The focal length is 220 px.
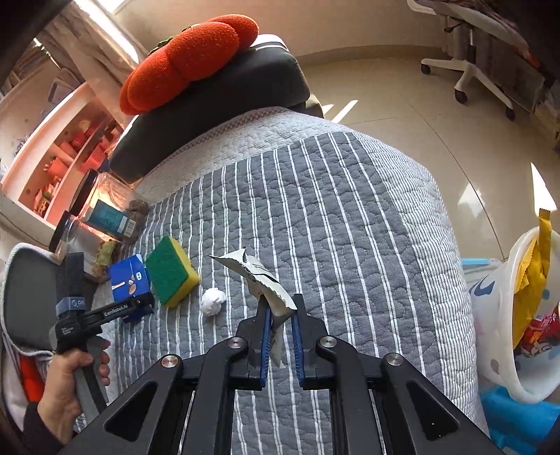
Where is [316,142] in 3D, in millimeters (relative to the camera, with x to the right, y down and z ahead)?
(50, -145, 276)

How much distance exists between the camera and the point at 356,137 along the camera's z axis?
0.880ft

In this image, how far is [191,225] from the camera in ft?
1.012

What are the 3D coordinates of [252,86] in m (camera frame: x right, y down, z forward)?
(-0.055, -0.311, 0.333)

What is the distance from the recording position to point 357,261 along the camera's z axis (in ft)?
0.673

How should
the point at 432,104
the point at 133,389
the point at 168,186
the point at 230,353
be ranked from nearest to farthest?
the point at 133,389, the point at 230,353, the point at 168,186, the point at 432,104

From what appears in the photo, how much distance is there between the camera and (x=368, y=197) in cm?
22.6

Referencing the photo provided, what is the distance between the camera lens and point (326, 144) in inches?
10.69

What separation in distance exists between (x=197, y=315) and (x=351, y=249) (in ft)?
0.650

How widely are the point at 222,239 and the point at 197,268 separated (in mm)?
52

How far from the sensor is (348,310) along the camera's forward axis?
192mm

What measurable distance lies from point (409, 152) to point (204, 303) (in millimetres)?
679

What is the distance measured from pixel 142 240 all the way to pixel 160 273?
0.132 m

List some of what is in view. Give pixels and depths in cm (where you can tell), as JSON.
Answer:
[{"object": "crumpled silver wrapper", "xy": [259, 277], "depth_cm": 11.7}, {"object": "white bin", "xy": [496, 318]}, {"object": "orange cushion", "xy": [189, 56]}, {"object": "white paper ball", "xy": [212, 302], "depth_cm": 22.3}, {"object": "office chair", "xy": [469, 63]}]

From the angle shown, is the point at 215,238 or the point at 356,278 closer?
the point at 356,278

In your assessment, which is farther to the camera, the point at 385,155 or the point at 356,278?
the point at 385,155

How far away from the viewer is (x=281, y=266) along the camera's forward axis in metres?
0.234

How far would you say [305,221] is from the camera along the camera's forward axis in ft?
0.804
